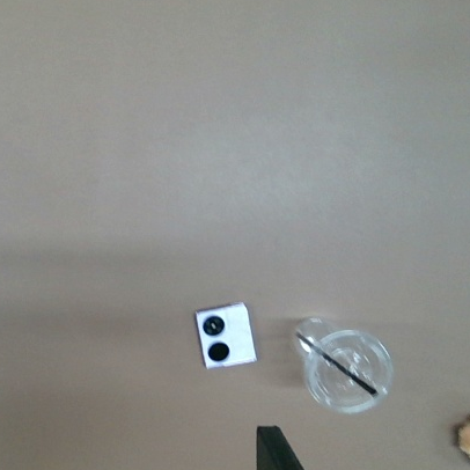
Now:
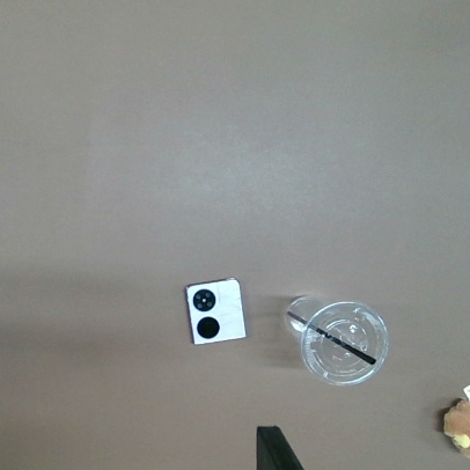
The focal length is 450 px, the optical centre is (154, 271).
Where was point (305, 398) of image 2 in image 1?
[317, 416]
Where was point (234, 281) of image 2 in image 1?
[242, 306]
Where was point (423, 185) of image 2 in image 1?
[430, 204]
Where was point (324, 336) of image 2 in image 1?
[329, 363]
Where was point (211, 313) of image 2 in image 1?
[221, 338]
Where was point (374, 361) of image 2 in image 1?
[375, 392]
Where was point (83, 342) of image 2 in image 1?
[100, 367]
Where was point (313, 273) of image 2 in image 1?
[320, 295]
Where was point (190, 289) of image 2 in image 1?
[200, 316]
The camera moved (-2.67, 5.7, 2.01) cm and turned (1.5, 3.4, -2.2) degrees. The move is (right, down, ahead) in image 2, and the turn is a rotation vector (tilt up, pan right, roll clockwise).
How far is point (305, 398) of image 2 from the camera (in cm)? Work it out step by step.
Same point in image 1: (317, 416)
Lens distortion: small
Corrected for the turn = (317, 416) rotated by (-1.5, -3.4, 2.2) degrees = (283, 432)
Shift in y = 432 - 398 = 34 px
Pixels from centre = 432 - 271 = 161 px
Depth = (focal length * move down - pixels from centre * move ahead) / shift = (450 * 5.7 - 161 * 2.01) / 34 = (2565 - 323.61) / 34 = 2241.39 / 34 = 65.9 cm
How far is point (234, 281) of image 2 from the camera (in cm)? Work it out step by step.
Same point in image 1: (242, 306)
Lens distortion: small
Corrected for the turn = (242, 306) rotated by (-1.5, -3.4, 2.2) degrees = (213, 320)
Shift in y = 320 - 281 = 39 px
Pixels from centre = 320 - 271 = 49 px
Depth = (focal length * move down - pixels from centre * move ahead) / shift = (450 * 5.7 - 49 * 2.01) / 39 = (2565 - 98.49) / 39 = 2466.51 / 39 = 63.2 cm
